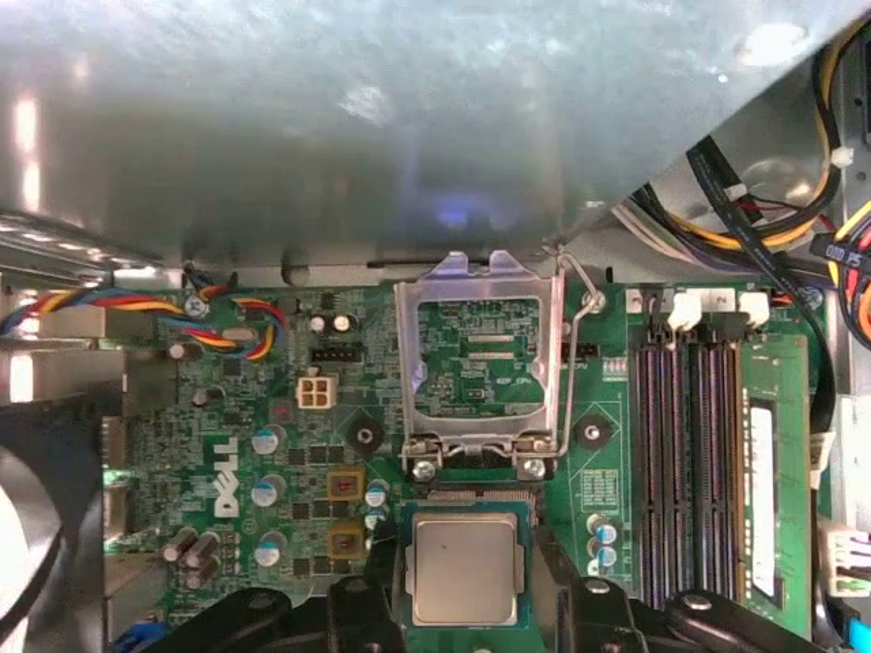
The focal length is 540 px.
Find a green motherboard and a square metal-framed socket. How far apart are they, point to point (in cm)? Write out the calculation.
Green motherboard: pixel (237, 431), depth ≈ 18.0 cm
Square metal-framed socket: pixel (521, 438), depth ≈ 17.5 cm
Difference across the image ≈ 9.5 cm
Depth difference = 18.0 - 17.5 = 0.5 cm
Total distance = √(difference across the image² + depth difference²) = √(9.5² + 0.5²) = 9.5 cm
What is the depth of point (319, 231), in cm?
13.6
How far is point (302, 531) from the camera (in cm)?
17.9
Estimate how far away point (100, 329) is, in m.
0.153
